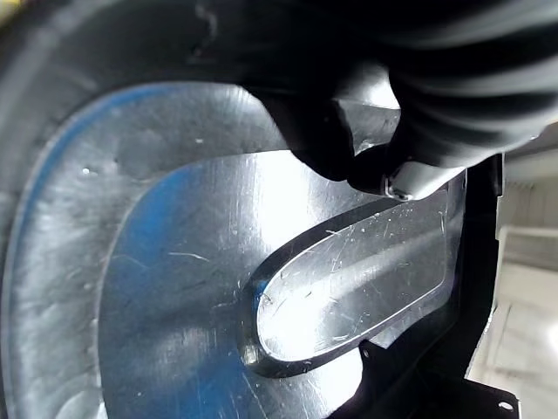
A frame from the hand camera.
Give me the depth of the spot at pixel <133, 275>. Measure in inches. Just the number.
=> 3
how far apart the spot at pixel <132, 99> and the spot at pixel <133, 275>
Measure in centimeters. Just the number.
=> 5
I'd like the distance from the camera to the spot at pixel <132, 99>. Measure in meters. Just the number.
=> 0.07
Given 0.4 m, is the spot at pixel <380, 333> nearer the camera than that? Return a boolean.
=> True
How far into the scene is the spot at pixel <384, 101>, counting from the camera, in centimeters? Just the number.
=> 9
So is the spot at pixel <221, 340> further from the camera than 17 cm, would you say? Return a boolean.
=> False
